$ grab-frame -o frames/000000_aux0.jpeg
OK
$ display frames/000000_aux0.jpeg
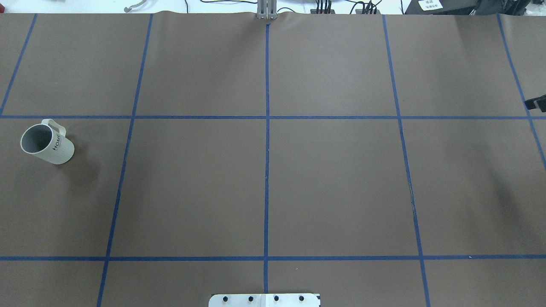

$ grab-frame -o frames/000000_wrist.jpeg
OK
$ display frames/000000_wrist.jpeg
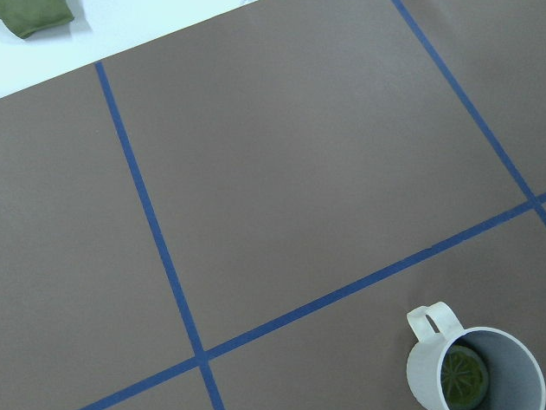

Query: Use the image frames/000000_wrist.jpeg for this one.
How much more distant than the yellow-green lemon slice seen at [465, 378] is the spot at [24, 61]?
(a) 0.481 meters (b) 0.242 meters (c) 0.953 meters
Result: b
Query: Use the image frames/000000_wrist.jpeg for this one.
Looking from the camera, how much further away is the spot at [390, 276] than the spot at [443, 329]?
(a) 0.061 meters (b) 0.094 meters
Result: b
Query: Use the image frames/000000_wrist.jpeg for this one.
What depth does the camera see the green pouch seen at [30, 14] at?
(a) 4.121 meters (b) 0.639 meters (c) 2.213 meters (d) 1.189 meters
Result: b
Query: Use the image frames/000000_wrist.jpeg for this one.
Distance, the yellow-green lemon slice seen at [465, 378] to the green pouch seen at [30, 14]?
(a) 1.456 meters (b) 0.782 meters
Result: b
